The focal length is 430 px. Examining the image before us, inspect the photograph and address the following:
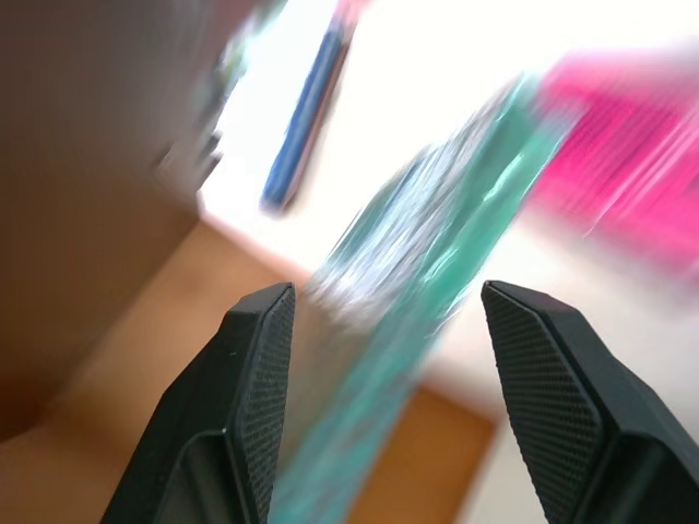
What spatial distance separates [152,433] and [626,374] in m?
0.070

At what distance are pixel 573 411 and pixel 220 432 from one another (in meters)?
0.052

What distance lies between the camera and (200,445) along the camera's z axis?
58mm

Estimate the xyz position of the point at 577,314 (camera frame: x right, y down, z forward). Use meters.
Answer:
(0.041, 0.009, 0.077)

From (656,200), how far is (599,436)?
331mm

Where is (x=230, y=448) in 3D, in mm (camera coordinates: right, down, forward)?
(-16, 25, 59)

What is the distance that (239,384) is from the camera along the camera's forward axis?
6.4 cm

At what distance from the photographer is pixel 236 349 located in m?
0.071

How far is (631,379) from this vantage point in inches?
2.54

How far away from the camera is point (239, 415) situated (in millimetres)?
61

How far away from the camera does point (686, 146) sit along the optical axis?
0.324m

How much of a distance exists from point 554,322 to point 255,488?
0.186ft

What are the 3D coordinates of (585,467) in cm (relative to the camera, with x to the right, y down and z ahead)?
(3.5, 3.0, 6.2)

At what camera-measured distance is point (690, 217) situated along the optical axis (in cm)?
30.0

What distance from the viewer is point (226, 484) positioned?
0.204 feet

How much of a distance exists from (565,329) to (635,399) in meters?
0.015

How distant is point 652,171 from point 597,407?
1.129 feet

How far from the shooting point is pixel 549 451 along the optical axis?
7.2cm
